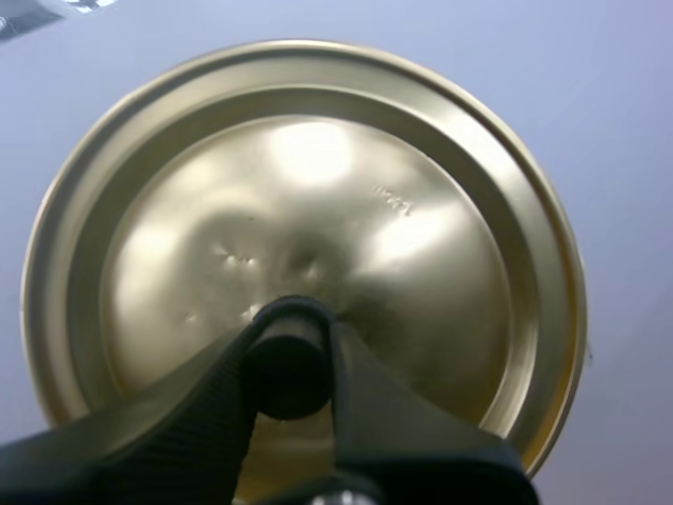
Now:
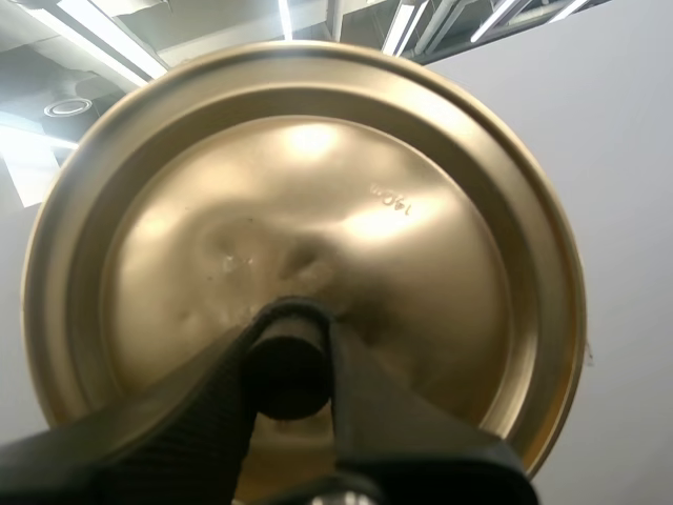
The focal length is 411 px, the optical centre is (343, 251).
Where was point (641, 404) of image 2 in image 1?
[612, 301]
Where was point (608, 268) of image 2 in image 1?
[588, 158]
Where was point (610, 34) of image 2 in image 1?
out of view
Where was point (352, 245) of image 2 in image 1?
moved
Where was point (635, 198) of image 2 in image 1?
[621, 75]
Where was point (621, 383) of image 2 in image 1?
[595, 281]
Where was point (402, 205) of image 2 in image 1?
moved
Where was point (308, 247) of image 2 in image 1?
moved
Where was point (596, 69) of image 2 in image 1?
out of view
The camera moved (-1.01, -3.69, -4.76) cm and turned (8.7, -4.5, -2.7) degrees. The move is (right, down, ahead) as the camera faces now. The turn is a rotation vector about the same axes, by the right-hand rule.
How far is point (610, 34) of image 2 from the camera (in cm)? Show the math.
In image 1: out of view, so can't triangulate
Depth by eye ≈ 38.7 cm
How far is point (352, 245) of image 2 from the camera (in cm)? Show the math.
In image 1: it moved, so can't triangulate
Depth by eye ≈ 13.6 cm
